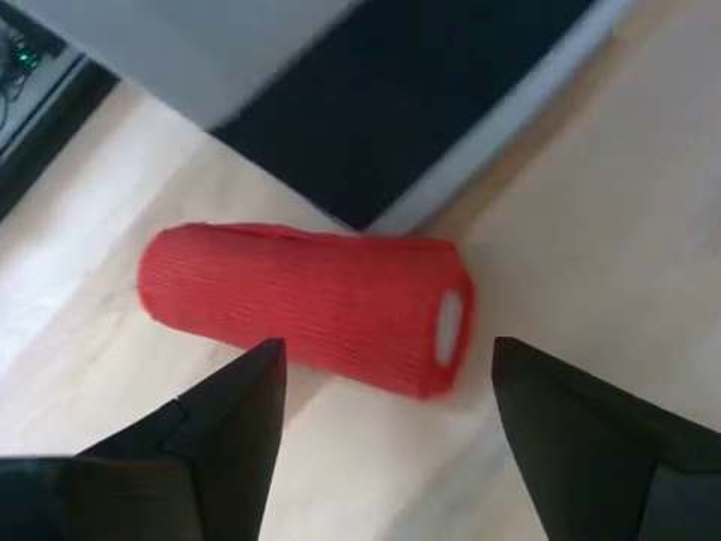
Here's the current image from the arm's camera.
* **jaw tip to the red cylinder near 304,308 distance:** 3 cm
